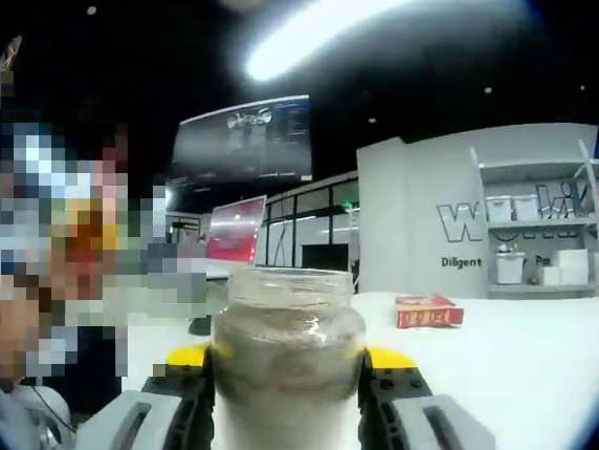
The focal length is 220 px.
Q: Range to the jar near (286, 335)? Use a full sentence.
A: By my estimate, the jar near (286, 335) is 0.070 m from the camera.
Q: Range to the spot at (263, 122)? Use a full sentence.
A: By my estimate, the spot at (263, 122) is 0.749 m from the camera.
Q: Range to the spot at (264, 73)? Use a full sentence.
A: By my estimate, the spot at (264, 73) is 1.605 m from the camera.
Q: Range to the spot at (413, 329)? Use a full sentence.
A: By my estimate, the spot at (413, 329) is 0.456 m from the camera.
